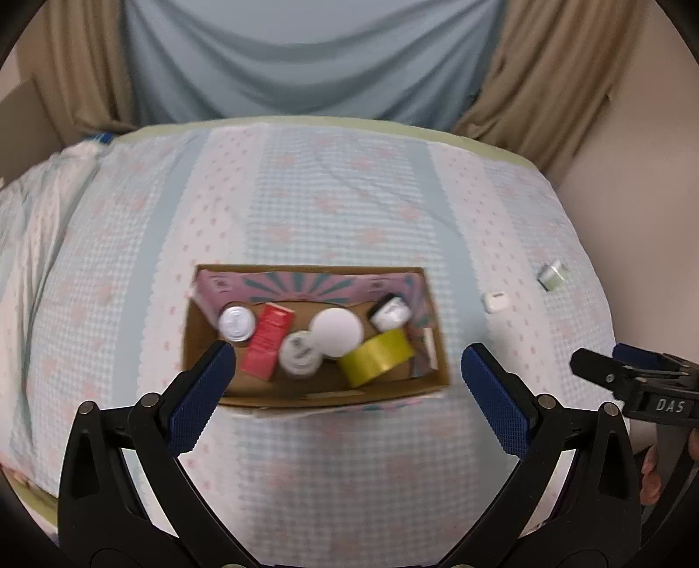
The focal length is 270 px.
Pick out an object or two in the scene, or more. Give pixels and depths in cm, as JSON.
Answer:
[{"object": "red carton", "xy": [268, 341], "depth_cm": 32.7}, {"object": "pale green box", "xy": [551, 275], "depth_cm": 44.8}, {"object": "white round lid", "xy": [336, 328], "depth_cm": 33.1}, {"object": "yellow tape roll", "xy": [377, 356], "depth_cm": 29.9}, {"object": "small white case", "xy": [493, 301], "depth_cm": 43.2}, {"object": "small jar", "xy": [390, 313], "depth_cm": 35.7}]

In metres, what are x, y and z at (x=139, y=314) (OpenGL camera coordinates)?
(-0.331, -0.072, -0.324)

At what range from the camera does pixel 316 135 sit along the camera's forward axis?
584 mm

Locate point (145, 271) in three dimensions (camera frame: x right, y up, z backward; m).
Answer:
(-0.343, -0.003, -0.359)

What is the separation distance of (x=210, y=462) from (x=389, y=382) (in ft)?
0.886

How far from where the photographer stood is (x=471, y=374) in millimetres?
95

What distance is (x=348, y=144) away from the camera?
0.583 metres

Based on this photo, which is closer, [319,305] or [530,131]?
[319,305]

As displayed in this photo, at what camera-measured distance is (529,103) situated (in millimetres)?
569

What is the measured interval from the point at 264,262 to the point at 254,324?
114 millimetres

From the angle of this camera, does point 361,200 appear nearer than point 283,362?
No

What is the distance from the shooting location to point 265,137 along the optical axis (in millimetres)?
558

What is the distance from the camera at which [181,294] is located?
1.180ft

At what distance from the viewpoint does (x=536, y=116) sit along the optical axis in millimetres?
630

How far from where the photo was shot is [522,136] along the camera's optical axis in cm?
71.6

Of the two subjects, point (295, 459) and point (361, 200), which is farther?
point (361, 200)

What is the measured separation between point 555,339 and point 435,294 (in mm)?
305

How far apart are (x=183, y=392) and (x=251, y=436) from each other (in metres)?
0.288
